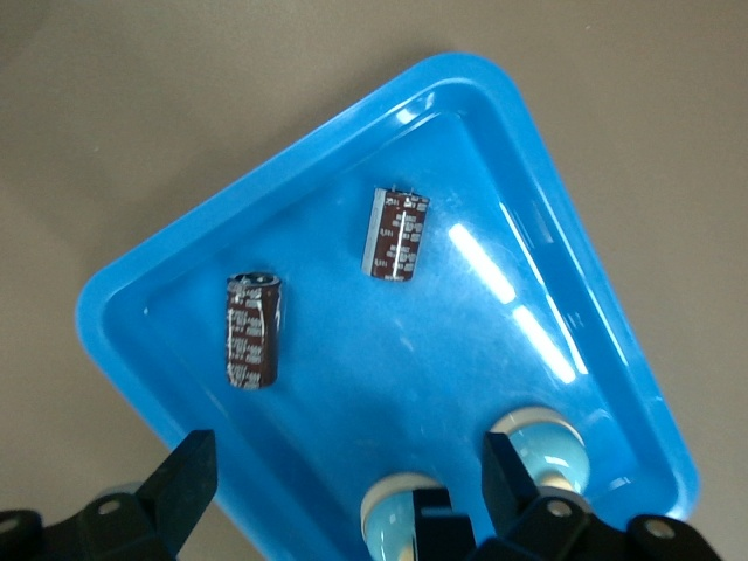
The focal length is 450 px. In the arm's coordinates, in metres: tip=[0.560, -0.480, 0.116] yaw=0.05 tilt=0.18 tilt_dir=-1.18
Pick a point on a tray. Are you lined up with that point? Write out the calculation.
Tray: at (106, 306)
Where the gripper would land: (348, 337)
Offset right in the picture ≈ -0.128 m
Offset up in the picture ≈ 0.031 m
Picture right, in the arm's axes = (cos(yaw), sin(yaw)) = (cos(0.05), sin(0.05)) = (0.999, 0.050)
Picture up, in the arm's axes = (-sin(yaw), cos(yaw)) = (-0.050, 0.999)
Move = offset right × picture right + offset up × picture up = -0.128 × (0.999, 0.050) + 0.031 × (-0.050, 0.999) = (-0.129, 0.025) m
Goal = tip + move = (0.560, -0.480) + (-0.129, 0.025) = (0.431, -0.455) m
Length of the move = √((-0.129)² + 0.025²) = 0.131 m
Lined up (within 0.02 m)? 0.131 ≥ 0.02, so no
